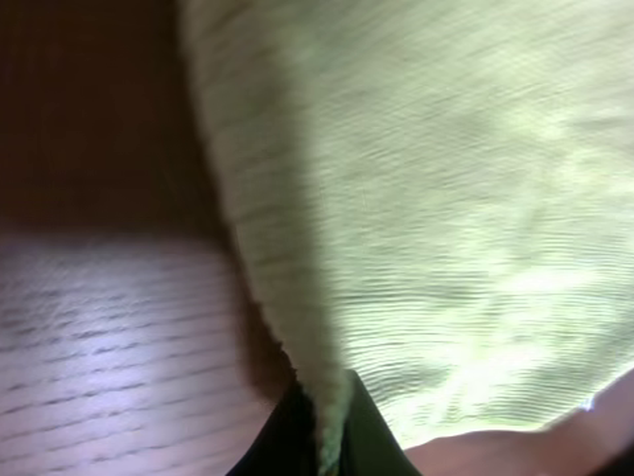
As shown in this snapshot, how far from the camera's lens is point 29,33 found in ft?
0.25

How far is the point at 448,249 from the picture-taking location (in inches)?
5.71

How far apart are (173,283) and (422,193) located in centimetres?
7.7

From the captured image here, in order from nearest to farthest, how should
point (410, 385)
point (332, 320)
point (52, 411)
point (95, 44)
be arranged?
point (95, 44) < point (52, 411) < point (332, 320) < point (410, 385)

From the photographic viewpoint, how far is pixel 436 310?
0.497 ft

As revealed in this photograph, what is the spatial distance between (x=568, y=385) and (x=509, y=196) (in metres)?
0.11

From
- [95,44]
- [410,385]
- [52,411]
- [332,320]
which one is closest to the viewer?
[95,44]

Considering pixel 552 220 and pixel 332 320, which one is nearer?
pixel 332 320

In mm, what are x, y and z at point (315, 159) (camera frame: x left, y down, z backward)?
(0, -21, -113)

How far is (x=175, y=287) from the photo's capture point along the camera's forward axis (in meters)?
0.11

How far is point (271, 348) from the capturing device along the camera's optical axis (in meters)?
0.13

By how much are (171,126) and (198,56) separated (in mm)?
16

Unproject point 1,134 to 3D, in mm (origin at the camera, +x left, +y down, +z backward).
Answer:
(59, -19, -81)

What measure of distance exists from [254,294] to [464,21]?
94mm

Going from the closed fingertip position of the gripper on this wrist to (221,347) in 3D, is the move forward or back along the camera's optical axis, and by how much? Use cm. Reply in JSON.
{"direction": "forward", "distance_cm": 2.8}

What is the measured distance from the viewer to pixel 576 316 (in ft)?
0.62

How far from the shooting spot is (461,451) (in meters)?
0.19

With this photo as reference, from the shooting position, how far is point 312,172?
0.12m

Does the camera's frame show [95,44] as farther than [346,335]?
No

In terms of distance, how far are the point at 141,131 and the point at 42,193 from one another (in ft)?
0.08

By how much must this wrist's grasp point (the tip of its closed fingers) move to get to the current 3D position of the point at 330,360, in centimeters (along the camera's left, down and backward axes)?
(-0.4, 0.5, -4.2)

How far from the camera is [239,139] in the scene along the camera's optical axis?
0.10 meters

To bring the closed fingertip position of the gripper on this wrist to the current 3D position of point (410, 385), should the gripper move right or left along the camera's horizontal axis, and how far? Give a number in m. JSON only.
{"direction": "right", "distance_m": 0.033}

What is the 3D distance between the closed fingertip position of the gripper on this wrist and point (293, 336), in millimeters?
36

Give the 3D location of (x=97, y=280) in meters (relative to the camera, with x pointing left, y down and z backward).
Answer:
(0.051, 0.010, -0.100)

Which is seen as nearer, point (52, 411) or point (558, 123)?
point (52, 411)

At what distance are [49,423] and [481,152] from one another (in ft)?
0.47
